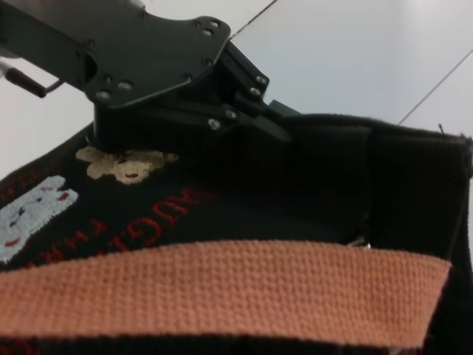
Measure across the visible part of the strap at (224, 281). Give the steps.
Physical size ≈ 2.2 cm
Opposite edges: (223, 334), (226, 241)
Size in pixels = √((226 - 223)² + (334 - 241)²) = 93 px
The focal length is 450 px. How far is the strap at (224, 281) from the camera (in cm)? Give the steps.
Distance from the camera = focal length × physical size / size in pixels = 450 × 2.2 / 93 = 10.6 cm
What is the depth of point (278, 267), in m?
0.106
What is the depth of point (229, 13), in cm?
78.1
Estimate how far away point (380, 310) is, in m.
0.111
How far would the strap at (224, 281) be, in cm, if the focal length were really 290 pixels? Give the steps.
Distance from the camera = focal length × physical size / size in pixels = 290 × 2.2 / 93 = 6.9 cm
